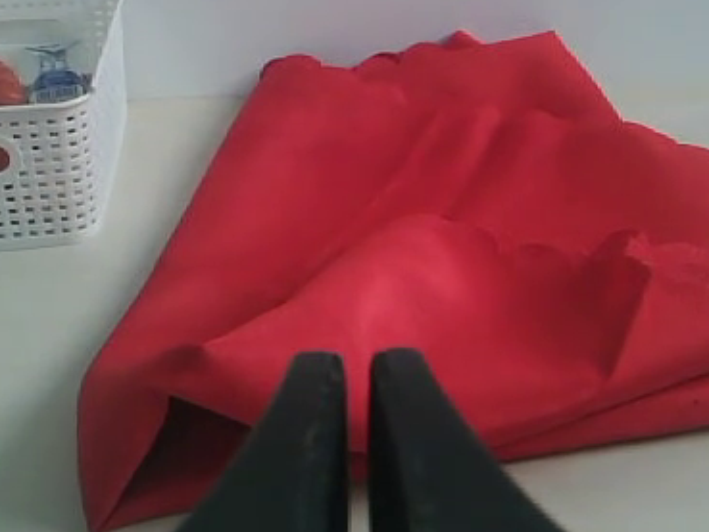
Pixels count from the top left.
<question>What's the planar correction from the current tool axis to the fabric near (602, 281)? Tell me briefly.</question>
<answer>You'd move 0.107 m to the right and 0.110 m down.</answer>
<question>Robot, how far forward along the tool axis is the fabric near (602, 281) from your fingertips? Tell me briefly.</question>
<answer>0.246 m forward.</answer>
